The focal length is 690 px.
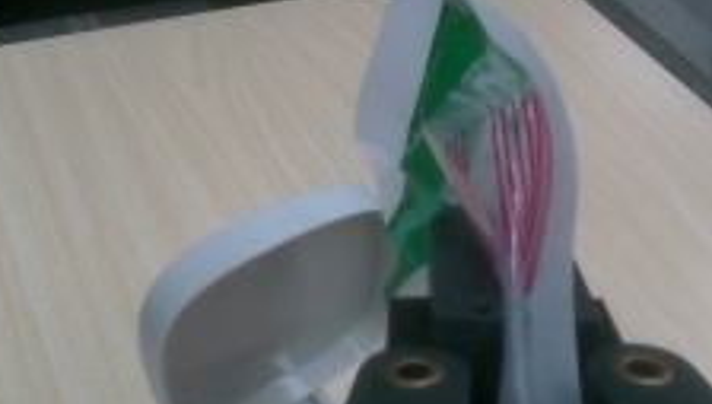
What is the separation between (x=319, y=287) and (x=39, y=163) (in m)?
0.283

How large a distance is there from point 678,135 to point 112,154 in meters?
0.394

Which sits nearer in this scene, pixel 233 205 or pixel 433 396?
pixel 433 396

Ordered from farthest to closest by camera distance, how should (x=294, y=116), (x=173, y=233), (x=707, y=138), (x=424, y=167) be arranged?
(x=707, y=138), (x=294, y=116), (x=173, y=233), (x=424, y=167)

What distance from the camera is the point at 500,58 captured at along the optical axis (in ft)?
0.342

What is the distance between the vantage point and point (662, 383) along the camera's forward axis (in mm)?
66

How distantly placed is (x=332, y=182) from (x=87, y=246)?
14.0 centimetres

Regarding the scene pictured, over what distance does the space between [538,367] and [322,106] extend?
1.335ft

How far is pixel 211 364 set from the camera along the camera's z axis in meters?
0.179

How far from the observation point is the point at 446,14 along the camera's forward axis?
0.115 metres

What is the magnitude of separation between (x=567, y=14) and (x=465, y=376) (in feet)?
1.916

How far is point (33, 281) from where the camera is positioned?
1.176ft

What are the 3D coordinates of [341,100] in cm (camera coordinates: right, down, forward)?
(-0.8, -6.9, 47.9)

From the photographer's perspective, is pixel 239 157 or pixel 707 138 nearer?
pixel 239 157

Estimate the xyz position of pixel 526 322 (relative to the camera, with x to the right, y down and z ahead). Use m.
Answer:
(0.020, 0.014, 0.080)

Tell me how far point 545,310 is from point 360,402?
0.027 metres

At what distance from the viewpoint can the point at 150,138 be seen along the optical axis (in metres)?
0.434

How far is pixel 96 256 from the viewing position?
0.372 metres

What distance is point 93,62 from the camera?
0.476 m

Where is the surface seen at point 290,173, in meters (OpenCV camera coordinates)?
(-0.038, -0.017, 0.428)

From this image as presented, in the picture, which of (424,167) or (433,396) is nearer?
(433,396)

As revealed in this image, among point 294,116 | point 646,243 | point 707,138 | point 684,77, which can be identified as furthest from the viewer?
point 684,77

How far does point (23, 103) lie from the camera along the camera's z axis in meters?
0.443
